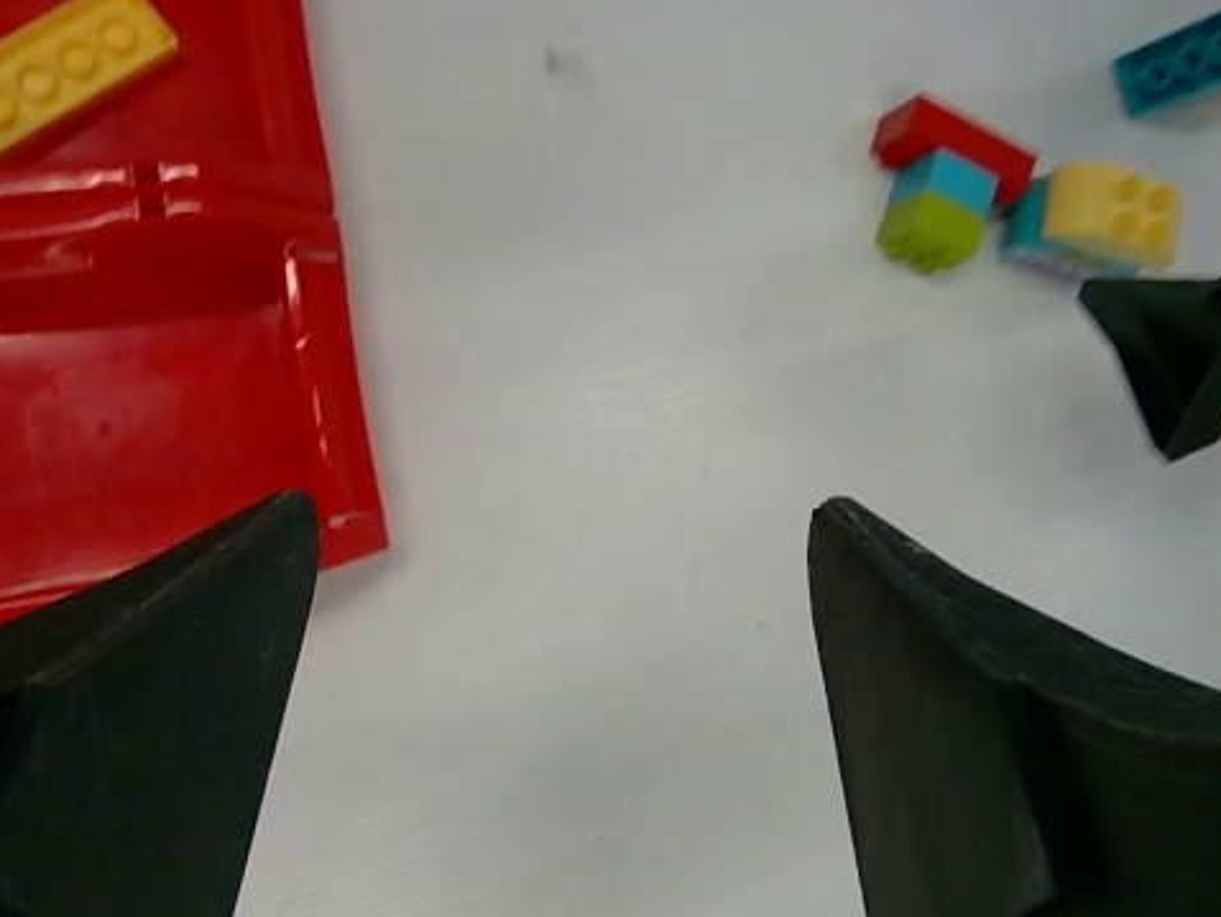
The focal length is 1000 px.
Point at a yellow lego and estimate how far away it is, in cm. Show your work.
Location: (100, 39)
Endpoints: (4, 39), (52, 123)
Size in pixels = √((52 - 4)² + (123 - 39)²) = 97 px
Real size ≈ 3.3 cm
Depth = focal length · real size / size in pixels = 1000 · 3.3 / 97 = 34.0 cm
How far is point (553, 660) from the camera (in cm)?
38.9
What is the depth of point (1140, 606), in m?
0.466
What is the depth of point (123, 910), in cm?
9.0
